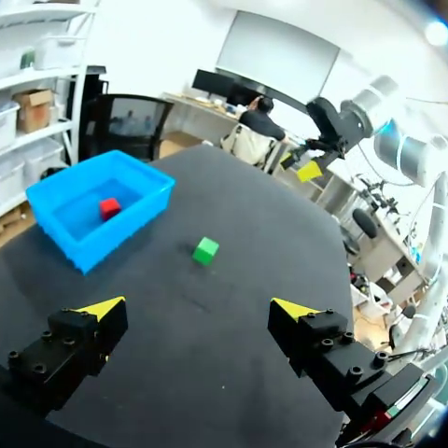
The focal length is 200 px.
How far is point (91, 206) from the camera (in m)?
0.34
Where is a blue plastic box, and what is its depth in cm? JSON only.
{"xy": [63, 201], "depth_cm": 31.3}
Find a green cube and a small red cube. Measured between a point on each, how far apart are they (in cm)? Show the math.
Green cube: pixel (204, 252), depth ~ 32.0 cm
Small red cube: pixel (109, 205), depth ~ 31.7 cm
Offset in the image plane ~ 18.2 cm
Depth offset = 32.0 - 31.7 = 0.3 cm
Distance = sqrt(offset in the image plane**2 + depth offset**2) = sqrt(18.2**2 + 0.3**2) = 18.2 cm
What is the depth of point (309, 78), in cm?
195.9
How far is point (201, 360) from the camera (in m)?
0.21
